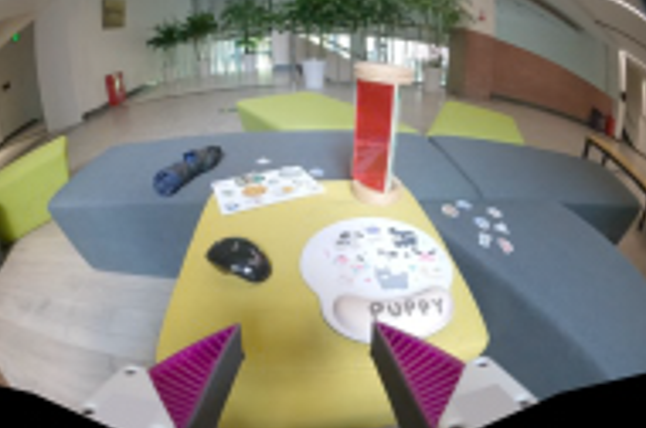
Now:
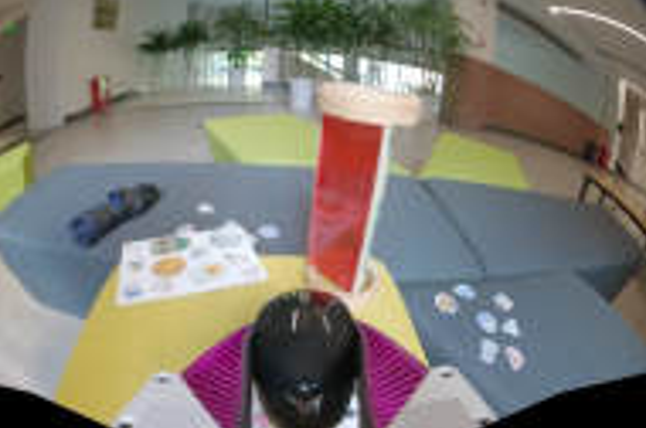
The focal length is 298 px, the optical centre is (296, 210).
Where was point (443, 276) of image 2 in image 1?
[447, 197]
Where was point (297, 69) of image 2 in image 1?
[308, 51]
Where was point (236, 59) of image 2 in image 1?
[246, 46]
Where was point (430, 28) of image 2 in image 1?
[431, 6]
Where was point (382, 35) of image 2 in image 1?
[386, 15]
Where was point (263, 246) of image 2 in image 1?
[317, 177]
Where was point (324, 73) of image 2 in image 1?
[333, 53]
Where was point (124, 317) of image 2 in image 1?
[230, 220]
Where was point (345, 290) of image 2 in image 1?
[379, 190]
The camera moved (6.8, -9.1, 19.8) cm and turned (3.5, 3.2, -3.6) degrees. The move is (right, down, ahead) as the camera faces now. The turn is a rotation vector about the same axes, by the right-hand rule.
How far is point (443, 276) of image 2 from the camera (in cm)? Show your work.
Match in image 1: (447, 197)
Lens distortion: too large to triangulate
Depth: about 48.7 cm
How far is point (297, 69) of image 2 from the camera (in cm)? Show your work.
Match in image 1: (308, 51)
Lens distortion: too large to triangulate
Depth: about 483.5 cm
